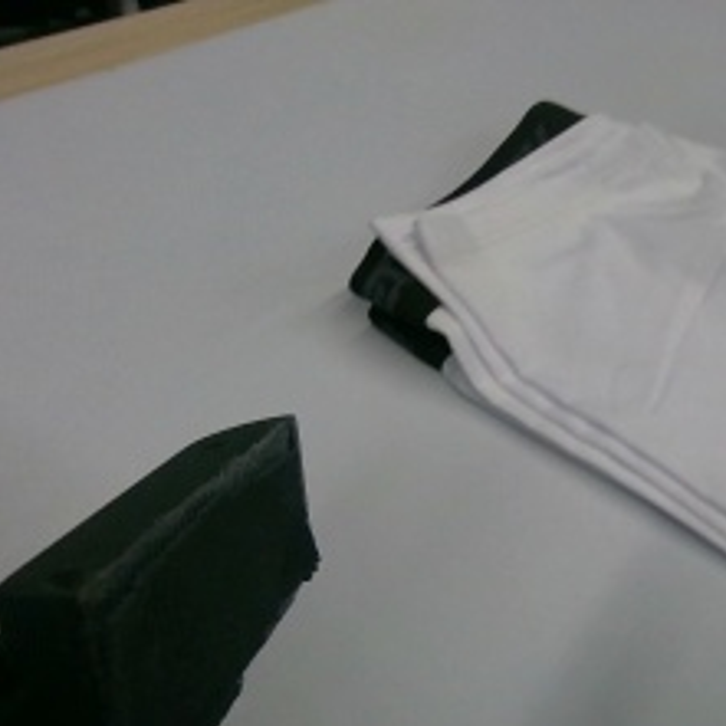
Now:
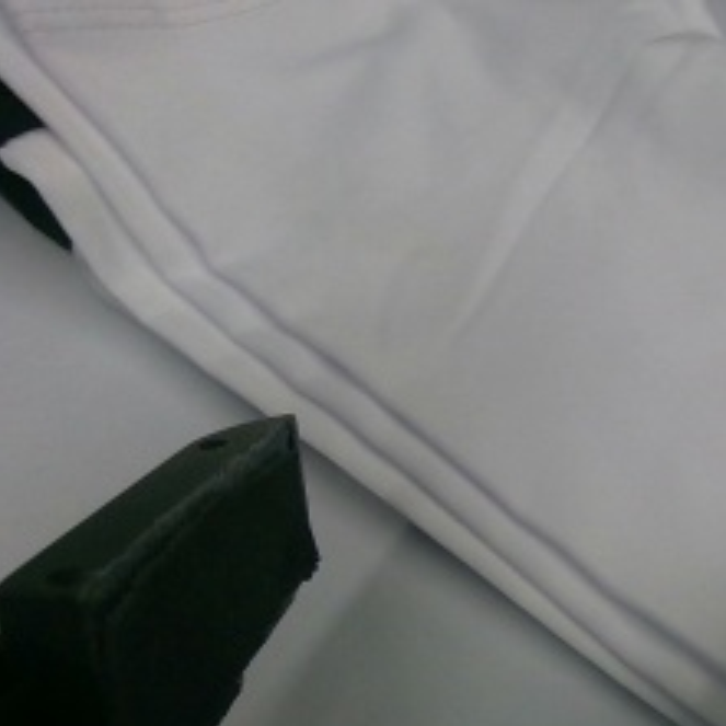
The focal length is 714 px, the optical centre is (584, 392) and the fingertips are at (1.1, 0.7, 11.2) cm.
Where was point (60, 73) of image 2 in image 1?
[446, 278]
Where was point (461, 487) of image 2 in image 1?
[674, 486]
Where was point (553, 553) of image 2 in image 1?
[724, 516]
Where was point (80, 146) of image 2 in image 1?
[460, 315]
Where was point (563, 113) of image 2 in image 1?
[687, 286]
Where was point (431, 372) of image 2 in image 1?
[645, 429]
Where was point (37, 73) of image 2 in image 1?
[436, 279]
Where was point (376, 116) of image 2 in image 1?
[585, 291]
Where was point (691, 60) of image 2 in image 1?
out of view
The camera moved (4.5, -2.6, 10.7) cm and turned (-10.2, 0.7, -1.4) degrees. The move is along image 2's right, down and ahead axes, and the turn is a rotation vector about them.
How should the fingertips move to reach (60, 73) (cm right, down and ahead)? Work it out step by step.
Same point in image 1: (446, 278)
Lens distortion: small
Corrected for the turn = (446, 278) rotated by (10.2, -0.7, 1.4) degrees = (435, 138)
Parallax in x = 435 - 60 = 375 px
Pixels from centre = 435 - 584 = -149 px
Depth = (focal length × move right - pixels from centre × move ahead) / parallax = (714 × 4.5 - (-149) × 10.7) / 375 = (3213 - (-1594.3)) / 375 = 4807.3 / 375 = 12.8 cm
Right of the camera = (x - centre x) × depth / focal length = (60 - 584) × 12.8 / 714 = -9.4 cm
Down from the camera = (y - centre y) × depth / focal length = (73 - 392) × 12.8 / 714 = -5.7 cm
Offset = (right, down, depth) - fingertips = (-9.4, -5.7, 12.8) - (1.1, 0.7, 11.2) = (-10.5, -6.4, 1.6) cm
Between the fingers? no
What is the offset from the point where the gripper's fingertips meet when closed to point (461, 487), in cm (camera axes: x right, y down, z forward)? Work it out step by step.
Same point in image 1: (674, 486)
Lens distortion: small
Corrected for the turn = (674, 486) rotated by (10.2, -0.7, 1.4) degrees = (664, 360)
Parallax in x = 664 - 461 = 203 px
Pixels from centre = 664 - 584 = 80 px
Depth = (focal length × move right - pixels from centre × move ahead) / parallax = (714 × 4.5 - 80 × 10.7) / 203 = (3213 - 856) / 203 = 2357 / 203 = 11.6 cm
Right of the camera = (x - centre x) × depth / focal length = (461 - 584) × 11.6 / 714 = -2.0 cm
Down from the camera = (y - centre y) × depth / focal length = (487 - 392) × 11.6 / 714 = 1.5 cm
Offset = (right, down, depth) - fingertips = (-2.0, 1.5, 11.6) - (1.1, 0.7, 11.2) = (-3.1, 0.8, 0.4) cm
Between the fingers? maybe
